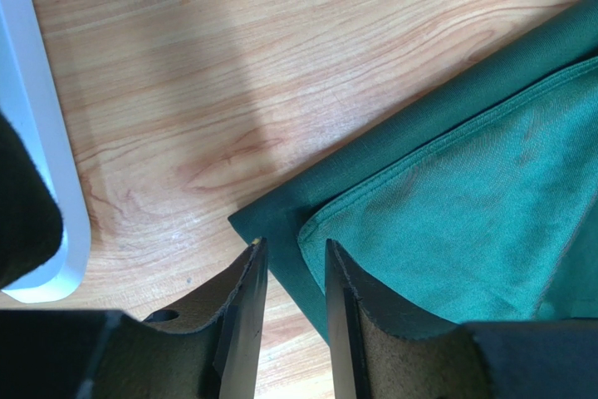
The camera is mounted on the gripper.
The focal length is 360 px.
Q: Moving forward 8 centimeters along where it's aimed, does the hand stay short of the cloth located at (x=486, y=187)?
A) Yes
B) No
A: B) No
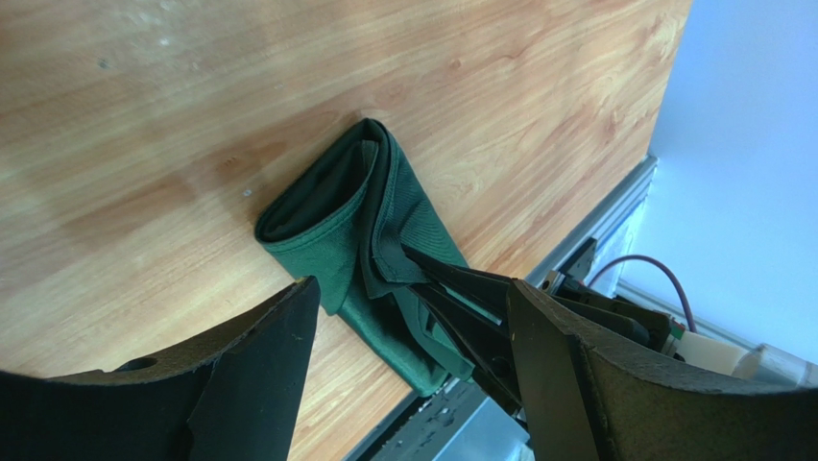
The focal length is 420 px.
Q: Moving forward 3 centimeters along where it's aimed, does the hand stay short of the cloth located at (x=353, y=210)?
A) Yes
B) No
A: A) Yes
